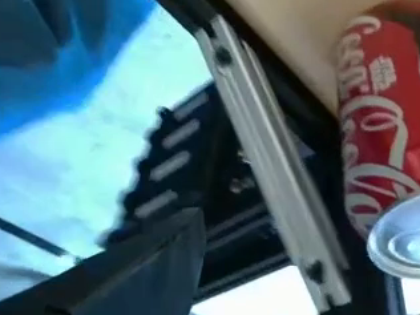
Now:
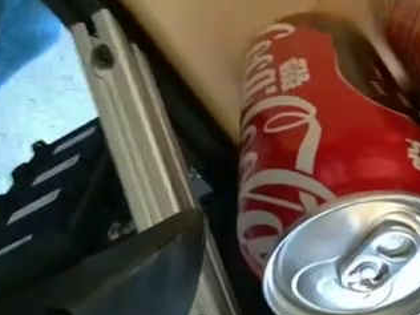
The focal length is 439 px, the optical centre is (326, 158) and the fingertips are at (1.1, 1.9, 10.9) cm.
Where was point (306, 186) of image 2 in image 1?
[398, 178]
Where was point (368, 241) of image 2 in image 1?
out of view
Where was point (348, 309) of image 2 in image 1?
out of view
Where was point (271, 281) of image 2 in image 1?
[373, 244]
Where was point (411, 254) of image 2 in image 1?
out of view
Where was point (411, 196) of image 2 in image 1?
out of view
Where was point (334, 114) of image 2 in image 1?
[417, 118]
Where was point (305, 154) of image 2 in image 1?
[395, 153]
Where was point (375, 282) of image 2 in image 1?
out of view
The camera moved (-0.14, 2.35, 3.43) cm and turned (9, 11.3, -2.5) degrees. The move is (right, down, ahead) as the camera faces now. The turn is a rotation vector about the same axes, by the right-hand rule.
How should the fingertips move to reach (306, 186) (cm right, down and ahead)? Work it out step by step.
Same point in image 1: (398, 178)
Lens distortion: small
Without the rotation = (398, 178) rotated by (-9, -11.3, 2.5) degrees = (309, 249)
Shift in y = 249 - 186 = 63 px
Pixels from centre = 249 - 158 = 91 px
Depth = (focal length * move down - pixels from centre * move ahead) / shift = (439 * 2.35 - 91 * 3.43) / 63 = (1031.65 - 312.13) / 63 = 719.52 / 63 = 11.4 cm
Right of the camera = (x - centre x) * depth / focal length = (306 - 326) * 11.4 / 439 = -0.5 cm
Down from the camera = (y - centre y) * depth / focal length = (186 - 158) * 11.4 / 439 = 0.7 cm
Offset = (right, down, depth) - fingertips = (-0.5, 0.7, 11.4) - (1.1, 1.9, 10.9) = (-1.6, -1.2, 0.5) cm
Would closing now pinch that exact spot? maybe
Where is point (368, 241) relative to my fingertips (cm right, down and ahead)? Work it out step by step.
Same point in image 1: out of view, so can't triangulate
Estimated depth ~ 12.0 cm
Right of the camera = (x - centre x) * depth / focal length = (368 - 326) * 12.0 / 439 = 1.1 cm
Down from the camera = (y - centre y) * depth / focal length = (241 - 158) * 12.0 / 439 = 2.3 cm
Offset = (right, down, depth) - fingertips = (1.1, 2.3, 12.0) - (1.1, 1.9, 10.9) = (0.0, 0.4, 1.1) cm
Would closing now pinch that exact spot? maybe
